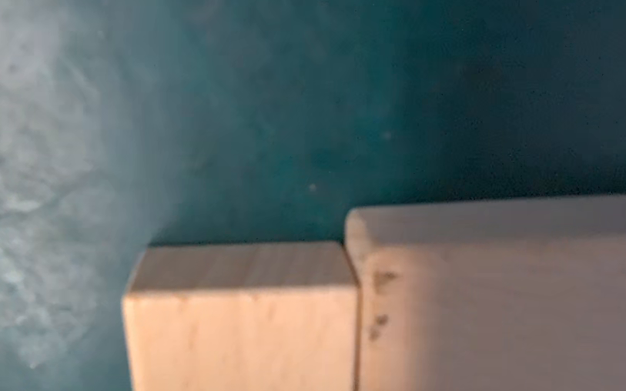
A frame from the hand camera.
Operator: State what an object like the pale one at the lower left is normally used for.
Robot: It looks like a plain block, which is normally used for building or stacking.
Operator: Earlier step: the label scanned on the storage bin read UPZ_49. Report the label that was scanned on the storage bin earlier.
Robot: The label scanned on the storage bin was UPZ_49.
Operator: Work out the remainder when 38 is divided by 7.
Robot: The remainder when 38 is divided by 7 is 3.
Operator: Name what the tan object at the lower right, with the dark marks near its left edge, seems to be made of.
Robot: Light-coloured wood
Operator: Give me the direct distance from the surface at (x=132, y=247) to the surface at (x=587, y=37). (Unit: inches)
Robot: 2.7 in.
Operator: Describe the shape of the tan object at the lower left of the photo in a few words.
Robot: Rectangular, with flat faces
